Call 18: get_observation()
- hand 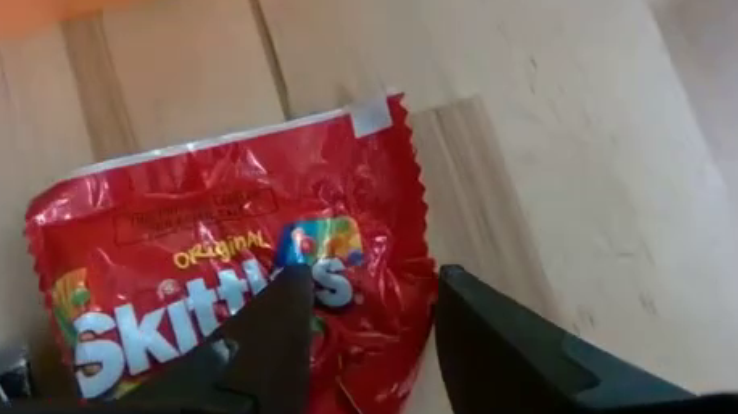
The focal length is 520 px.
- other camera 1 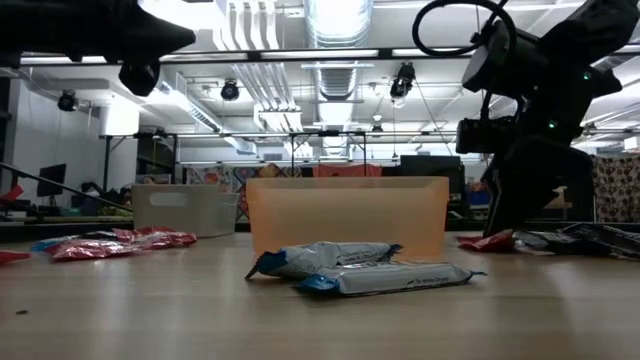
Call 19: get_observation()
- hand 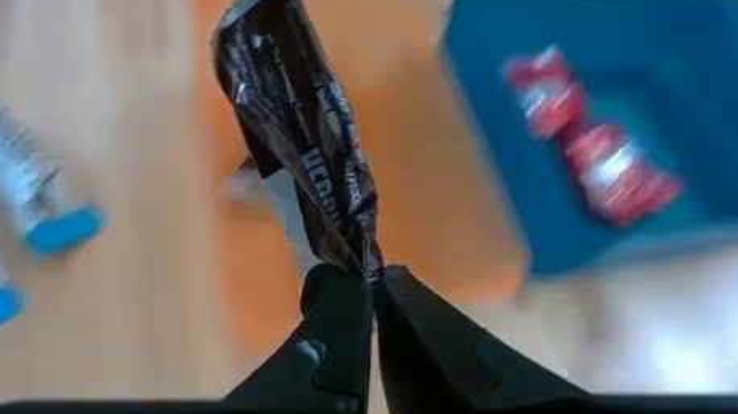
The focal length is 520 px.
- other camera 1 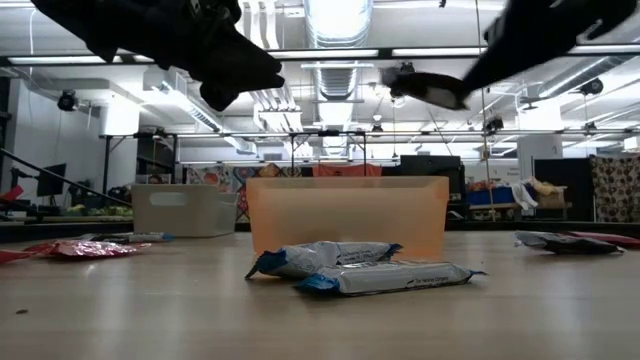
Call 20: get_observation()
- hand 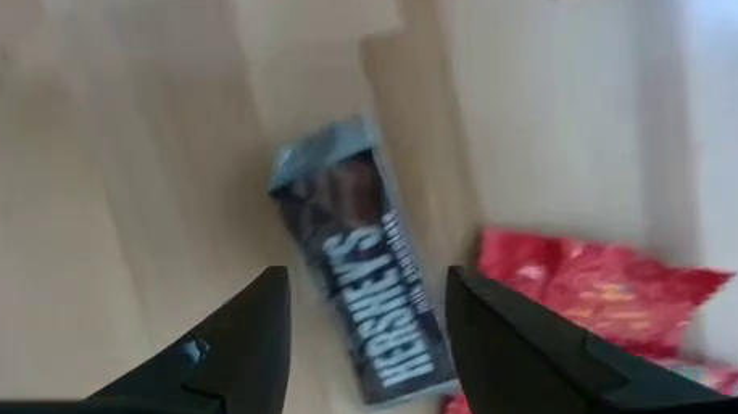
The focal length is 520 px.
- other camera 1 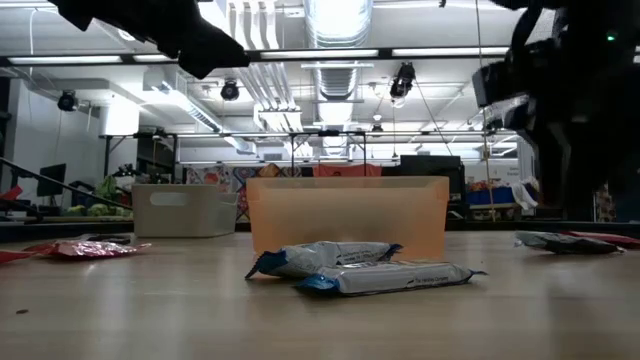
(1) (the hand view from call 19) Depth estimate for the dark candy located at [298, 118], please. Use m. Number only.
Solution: 0.10
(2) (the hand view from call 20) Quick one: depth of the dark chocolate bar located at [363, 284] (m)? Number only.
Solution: 0.14
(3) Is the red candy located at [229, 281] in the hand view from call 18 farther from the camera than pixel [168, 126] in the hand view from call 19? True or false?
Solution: false
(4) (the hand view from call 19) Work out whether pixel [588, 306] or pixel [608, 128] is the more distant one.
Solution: pixel [608, 128]
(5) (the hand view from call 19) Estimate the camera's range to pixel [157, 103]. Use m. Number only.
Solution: 0.29
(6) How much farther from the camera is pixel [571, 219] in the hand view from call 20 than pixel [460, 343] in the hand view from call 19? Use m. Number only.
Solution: 0.09
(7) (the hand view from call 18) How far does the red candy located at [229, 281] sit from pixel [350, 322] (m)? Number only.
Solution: 0.02
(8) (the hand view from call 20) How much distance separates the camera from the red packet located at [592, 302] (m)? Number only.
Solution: 0.17
